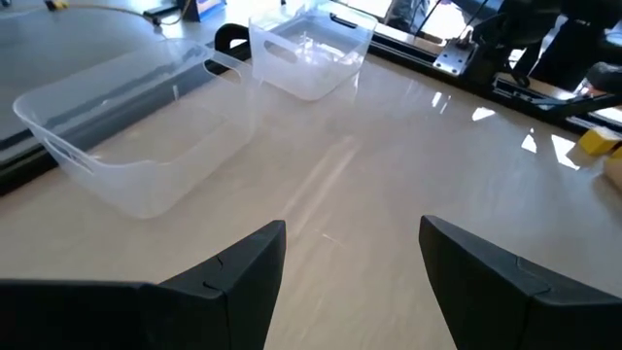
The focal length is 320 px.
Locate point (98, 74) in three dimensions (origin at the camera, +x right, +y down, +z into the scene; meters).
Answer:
(-0.219, -0.106, 0.317)

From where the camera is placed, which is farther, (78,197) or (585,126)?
(585,126)

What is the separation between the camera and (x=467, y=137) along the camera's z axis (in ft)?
1.546

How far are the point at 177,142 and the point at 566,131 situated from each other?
0.609 meters

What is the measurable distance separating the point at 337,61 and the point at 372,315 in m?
0.351

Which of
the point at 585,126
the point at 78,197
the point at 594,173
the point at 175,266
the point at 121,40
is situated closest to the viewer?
the point at 175,266

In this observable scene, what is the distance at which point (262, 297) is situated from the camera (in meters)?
0.079

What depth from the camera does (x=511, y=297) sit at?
0.062m

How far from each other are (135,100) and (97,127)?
2.25 inches

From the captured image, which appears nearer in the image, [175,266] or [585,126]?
[175,266]

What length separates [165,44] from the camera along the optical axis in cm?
37.2

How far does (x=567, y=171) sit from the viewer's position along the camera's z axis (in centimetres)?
44.9

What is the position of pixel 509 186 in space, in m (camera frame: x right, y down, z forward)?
(0.255, 0.010, 0.407)

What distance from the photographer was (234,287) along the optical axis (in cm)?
6.1

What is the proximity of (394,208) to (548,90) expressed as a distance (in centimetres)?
51.7

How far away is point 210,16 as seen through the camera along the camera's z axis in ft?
8.888

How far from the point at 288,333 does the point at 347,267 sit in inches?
3.13

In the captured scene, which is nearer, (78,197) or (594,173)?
(78,197)

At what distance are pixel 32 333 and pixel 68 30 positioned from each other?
2919mm

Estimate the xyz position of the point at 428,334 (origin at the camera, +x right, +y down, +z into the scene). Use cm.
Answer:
(9.6, 13.1, 26.2)

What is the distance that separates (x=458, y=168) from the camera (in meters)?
0.416

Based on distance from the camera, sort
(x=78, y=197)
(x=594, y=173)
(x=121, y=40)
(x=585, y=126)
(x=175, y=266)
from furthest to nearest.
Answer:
(x=121, y=40), (x=585, y=126), (x=594, y=173), (x=78, y=197), (x=175, y=266)

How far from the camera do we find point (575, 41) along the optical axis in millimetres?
737
